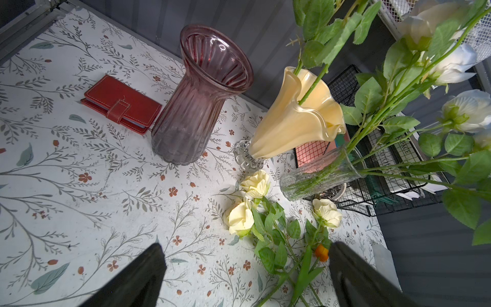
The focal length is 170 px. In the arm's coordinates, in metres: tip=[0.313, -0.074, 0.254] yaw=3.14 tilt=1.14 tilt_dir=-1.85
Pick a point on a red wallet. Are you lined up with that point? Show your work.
Red wallet: pixel (118, 101)
Where the gripper would land if lowered vertically: (164, 268)
Error right in the picture ≈ -0.142 m
Error up in the picture ≈ 0.233 m
Picture right, in the arm's axes = (cos(yaw), sin(yaw)) = (cos(3.14), sin(3.14)) = (-1.000, 0.002)
Picture up, in the arm's axes = (-sin(yaw), cos(yaw)) = (-0.002, -1.000)
Move = error right * picture right + error up * picture up = -0.142 * (-1.000, 0.002) + 0.233 * (-0.002, -1.000) = (0.142, -0.233) m
Target = tip + move = (0.313, -0.074) + (0.142, -0.233) = (0.455, -0.307) m
Distance to move = sqrt(0.142^2 + (-0.233)^2) = 0.273 m
Lined up (within 0.02 m)? 0.273 >= 0.02, so no
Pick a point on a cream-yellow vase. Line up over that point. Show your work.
Cream-yellow vase: pixel (292, 125)
Where the gripper would land if lowered vertically: (164, 268)
Error right in the picture ≈ 0.126 m
Error up in the picture ≈ 0.188 m
Picture right, in the arm's axes = (cos(yaw), sin(yaw)) = (cos(3.14), sin(3.14)) = (-1.000, 0.002)
Picture up, in the arm's axes = (-sin(yaw), cos(yaw)) = (-0.002, -1.000)
Move = error right * picture right + error up * picture up = 0.126 * (-1.000, 0.002) + 0.188 * (-0.002, -1.000) = (-0.126, -0.188) m
Target = tip + move = (0.313, -0.074) + (-0.126, -0.188) = (0.187, -0.262) m
Distance to move = sqrt((-0.126)^2 + (-0.188)^2) = 0.226 m
Lined up already (within 0.02 m)? 0.226 >= 0.02, so no
